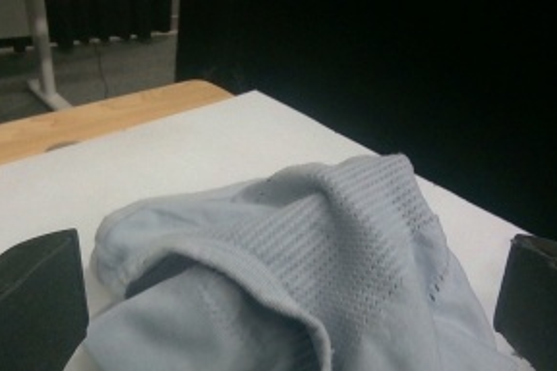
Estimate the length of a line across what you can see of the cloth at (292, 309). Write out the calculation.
True span: about 16.5 cm
Endpoints: (103, 309), (482, 309)
Apparent span = 482 - 103 = 379 px
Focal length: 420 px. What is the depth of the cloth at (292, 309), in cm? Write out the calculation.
Distance = focal length * true span / apparent span = 420 * 16.5 / 379 = 18.3 cm
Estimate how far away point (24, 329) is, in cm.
6.9
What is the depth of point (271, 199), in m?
0.220
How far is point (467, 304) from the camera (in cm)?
17.7
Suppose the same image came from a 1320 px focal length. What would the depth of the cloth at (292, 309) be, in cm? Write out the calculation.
Distance = focal length * true span / apparent span = 1320 * 16.5 / 379 = 57.5 cm
